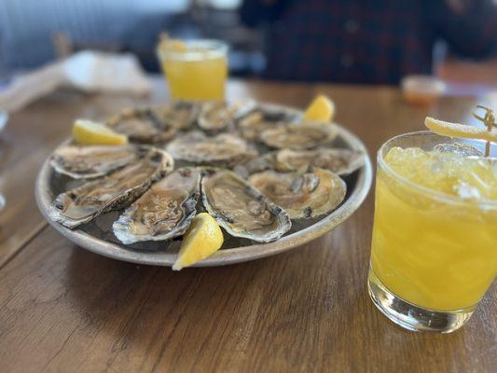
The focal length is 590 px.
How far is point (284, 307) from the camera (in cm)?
46.3
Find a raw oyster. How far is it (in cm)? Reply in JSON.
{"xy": [111, 189], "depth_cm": 55.5}
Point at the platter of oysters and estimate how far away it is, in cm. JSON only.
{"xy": [209, 176], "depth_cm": 56.3}
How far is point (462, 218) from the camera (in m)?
0.399
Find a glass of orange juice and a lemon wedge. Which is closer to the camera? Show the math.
Glass of orange juice: at (194, 68), depth ≈ 77.7 cm
Lemon wedge: at (199, 241), depth ≈ 43.9 cm
Depths: 43.9 < 77.7
Closer: lemon wedge
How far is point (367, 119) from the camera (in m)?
0.796
